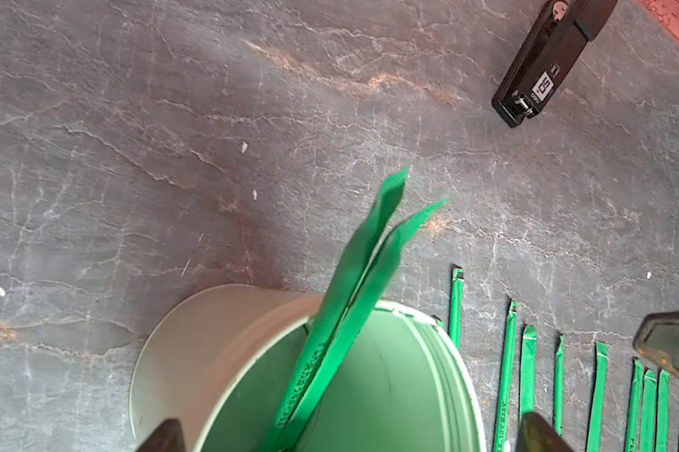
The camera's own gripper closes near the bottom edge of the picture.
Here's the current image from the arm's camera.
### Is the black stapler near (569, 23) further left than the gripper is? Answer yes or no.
no

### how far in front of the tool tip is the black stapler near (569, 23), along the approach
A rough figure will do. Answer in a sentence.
The gripper's remaining advance to be level with the black stapler near (569, 23) is 0.35 m.

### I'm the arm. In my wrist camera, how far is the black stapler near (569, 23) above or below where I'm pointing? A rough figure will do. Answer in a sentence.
In the gripper's frame, the black stapler near (569, 23)'s up/down displacement from the approach line is 0.02 m up.

